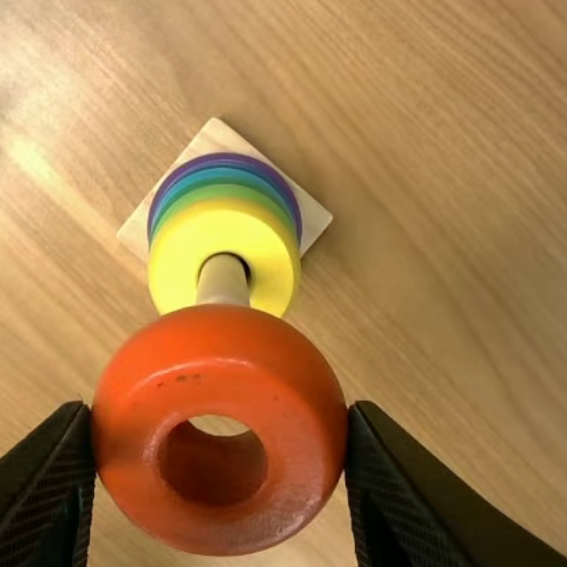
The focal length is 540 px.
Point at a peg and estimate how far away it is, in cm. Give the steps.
Location: (223, 283)
Edges: (198, 277), (248, 280)
Size in the image = √((248 − 198)² + (280 − 277)²) = 50 px
True size ≈ 1.4 cm
Depth = focal length × true size ÷ size in the image = 540 × 1.4 ÷ 50 = 15.1 cm
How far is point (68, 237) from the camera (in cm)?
30.6
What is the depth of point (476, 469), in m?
0.331
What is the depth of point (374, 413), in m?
0.085
